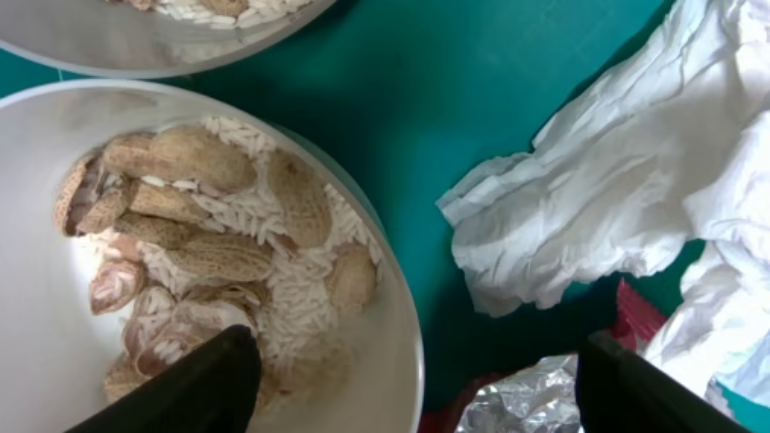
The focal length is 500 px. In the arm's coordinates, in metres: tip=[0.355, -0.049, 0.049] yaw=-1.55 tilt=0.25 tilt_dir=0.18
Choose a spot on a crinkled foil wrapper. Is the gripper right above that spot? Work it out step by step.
Crinkled foil wrapper: at (520, 417)
Spot straight below the gripper: (416, 333)
Error right in the picture ~ 0.025 m
Error up in the picture ~ -0.032 m
Picture right, in the arm's axes = (cos(yaw), sin(yaw)) = (cos(-1.55), sin(-1.55)) = (0.021, -1.000)
Picture up, in the arm's axes = (-sin(yaw), cos(yaw)) = (1.000, 0.021)
Move = error right * picture right + error up * picture up = 0.025 * (0.021, -1.000) + (-0.032) * (1.000, 0.021) = (-0.031, -0.026) m
New position = tip + move = (0.355, -0.049) + (-0.031, -0.026) = (0.324, -0.075) m
Distance to move = sqrt((-0.031)**2 + (-0.026)**2) = 0.040 m
Lined up (within 0.02 m)? 0.040 >= 0.02, so no
